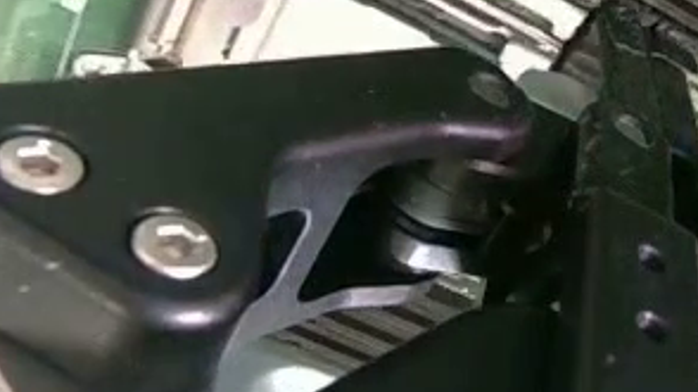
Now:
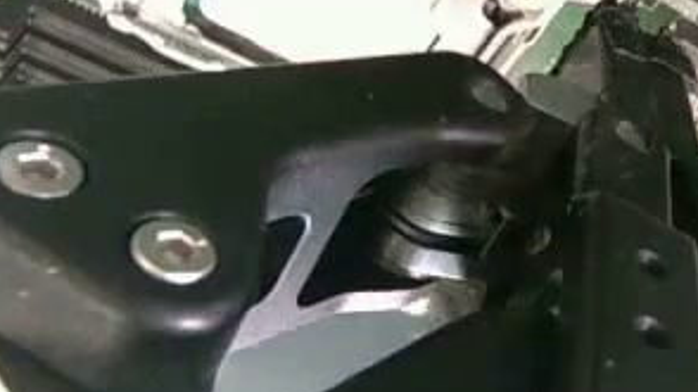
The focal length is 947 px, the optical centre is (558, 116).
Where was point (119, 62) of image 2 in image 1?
hidden
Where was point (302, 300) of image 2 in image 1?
on the gripper
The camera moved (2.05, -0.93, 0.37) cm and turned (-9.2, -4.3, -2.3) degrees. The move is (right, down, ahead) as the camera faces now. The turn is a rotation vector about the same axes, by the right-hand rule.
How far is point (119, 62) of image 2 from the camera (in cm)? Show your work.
Match in image 1: hidden, so can't triangulate
Estimated depth ≈ 19.8 cm
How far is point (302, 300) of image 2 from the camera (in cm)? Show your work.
Match in image 1: it moves with the camera, so can't triangulate
Estimated depth ≈ 9.8 cm
